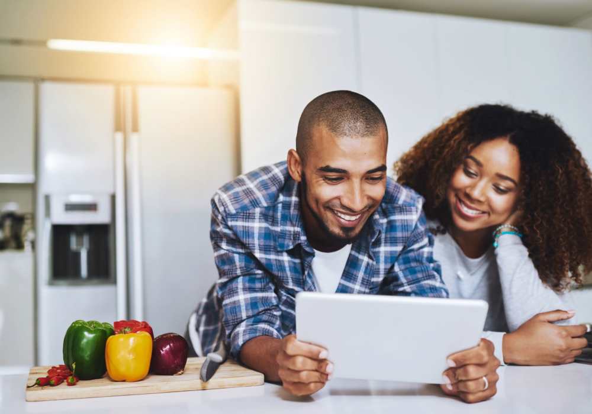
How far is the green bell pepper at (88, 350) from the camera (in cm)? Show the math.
Endpoints: (88, 320), (88, 379)
Physical size ≈ 8.0 cm
Apparent size = 379 − 320 = 59 px
Focal length ≈ 580 px
Depth = focal length × physical size ÷ apparent size = 580 × 8.0 ÷ 59 = 78.6 cm
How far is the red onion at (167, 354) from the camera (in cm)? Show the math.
Endpoints: (169, 332), (169, 375)
Physical size ≈ 5.9 cm
Apparent size = 375 − 332 = 43 px
Depth = focal length × physical size ÷ apparent size = 580 × 5.9 ÷ 43 = 79.6 cm
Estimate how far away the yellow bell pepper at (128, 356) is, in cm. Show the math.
Endpoints: (128, 332), (128, 382)
Physical size ≈ 6.5 cm
Apparent size = 382 − 332 = 50 px
Depth = focal length × physical size ÷ apparent size = 580 × 6.5 ÷ 50 = 75.4 cm
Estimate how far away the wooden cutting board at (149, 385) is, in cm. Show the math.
Endpoints: (25, 388), (263, 374)
Physical size ≈ 30.8 cm
Apparent size = √((263 − 25)² + (388 − 374)²) = 238 px
Depth = focal length × physical size ÷ apparent size = 580 × 30.8 ÷ 238 = 75.1 cm
